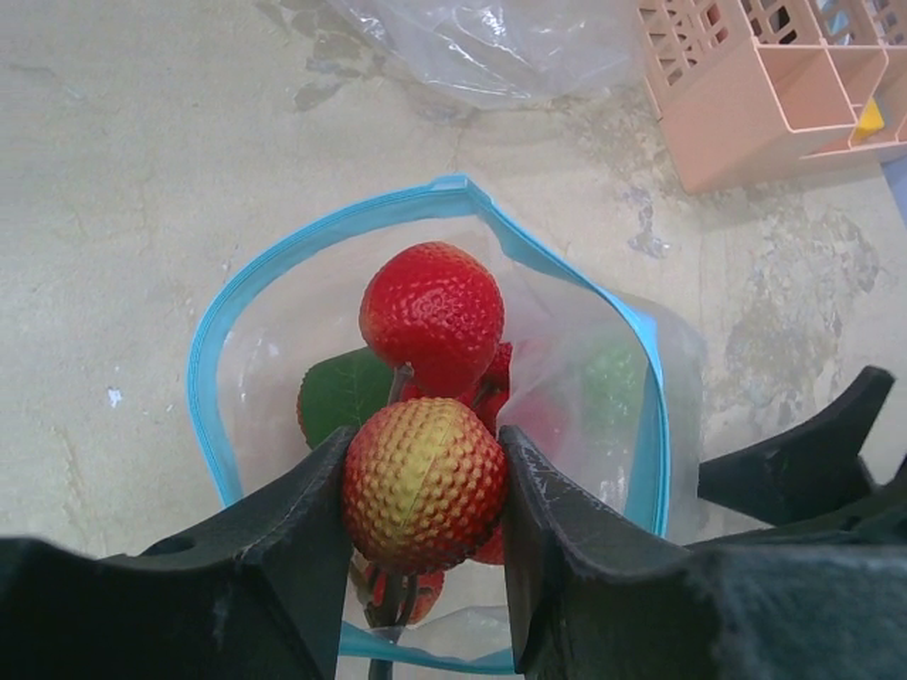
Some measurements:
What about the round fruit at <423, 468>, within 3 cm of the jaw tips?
no
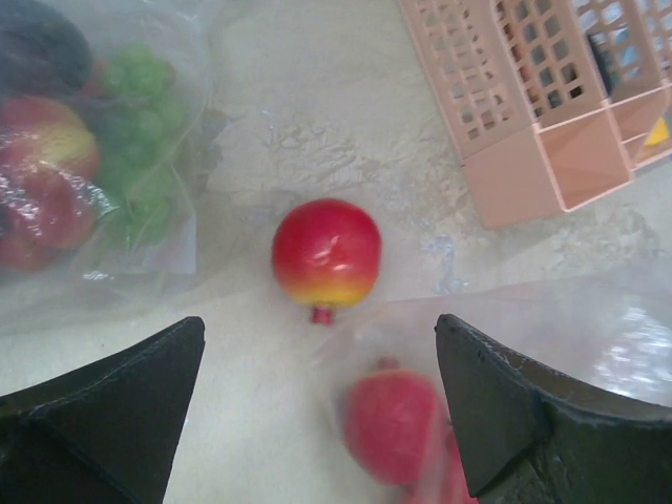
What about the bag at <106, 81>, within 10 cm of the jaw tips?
no
